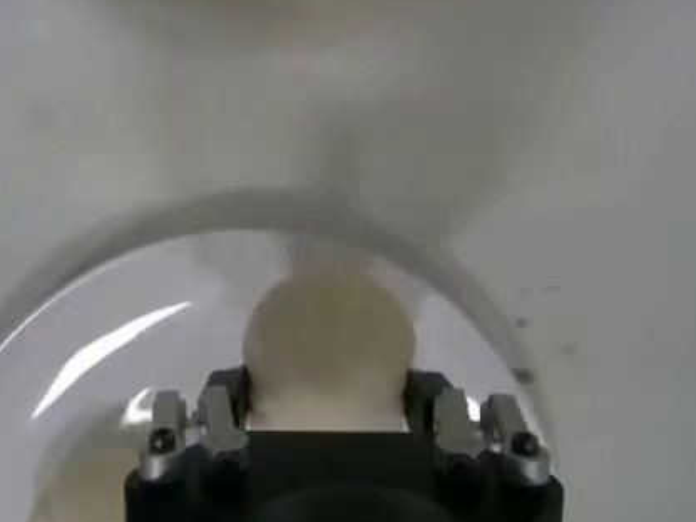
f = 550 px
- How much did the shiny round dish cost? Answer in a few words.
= Can't tell from the photo.
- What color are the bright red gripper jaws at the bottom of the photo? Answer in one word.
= Black
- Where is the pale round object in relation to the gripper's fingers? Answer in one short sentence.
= The pale round object is between the gripper's two fingers.
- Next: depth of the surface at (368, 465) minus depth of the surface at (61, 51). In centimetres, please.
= -13.7
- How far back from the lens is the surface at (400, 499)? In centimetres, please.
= 13.4
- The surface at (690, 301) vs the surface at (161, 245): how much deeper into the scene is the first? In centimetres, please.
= 7.3
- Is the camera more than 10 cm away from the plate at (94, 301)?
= Yes
